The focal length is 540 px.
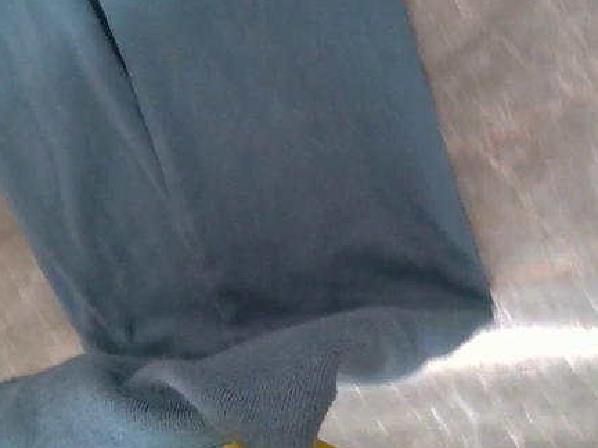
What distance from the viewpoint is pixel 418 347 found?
8.14 inches

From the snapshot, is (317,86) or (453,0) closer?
(453,0)

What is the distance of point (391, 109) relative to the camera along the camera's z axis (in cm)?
20.6

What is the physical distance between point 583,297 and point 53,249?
25.2 cm

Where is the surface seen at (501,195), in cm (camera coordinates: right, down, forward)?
(7.5, -1.0, 20.2)

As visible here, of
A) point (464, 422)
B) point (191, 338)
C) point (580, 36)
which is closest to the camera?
point (580, 36)

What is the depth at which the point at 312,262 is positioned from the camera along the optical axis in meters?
0.234

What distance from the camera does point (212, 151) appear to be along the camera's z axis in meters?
0.236

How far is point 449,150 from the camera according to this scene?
0.669 feet

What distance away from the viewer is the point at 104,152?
0.837 feet

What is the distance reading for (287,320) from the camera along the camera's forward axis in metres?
0.245

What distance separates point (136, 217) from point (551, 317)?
7.40 inches

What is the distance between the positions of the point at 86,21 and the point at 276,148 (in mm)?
101

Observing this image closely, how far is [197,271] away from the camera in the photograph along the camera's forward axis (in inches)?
10.06

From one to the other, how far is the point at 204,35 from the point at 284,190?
70mm

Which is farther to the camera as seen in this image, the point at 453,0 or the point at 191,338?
the point at 191,338

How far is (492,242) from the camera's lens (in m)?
0.208

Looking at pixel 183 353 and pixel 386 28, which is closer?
pixel 386 28

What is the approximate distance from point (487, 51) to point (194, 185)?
13.0 centimetres

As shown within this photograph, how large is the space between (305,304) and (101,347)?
125 mm

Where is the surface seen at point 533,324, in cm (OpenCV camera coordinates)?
(9.2, 4.0, 21.2)

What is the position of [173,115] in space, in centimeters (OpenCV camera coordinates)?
(-5.4, -4.7, 23.7)

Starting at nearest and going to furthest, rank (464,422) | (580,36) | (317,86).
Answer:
1. (580,36)
2. (317,86)
3. (464,422)
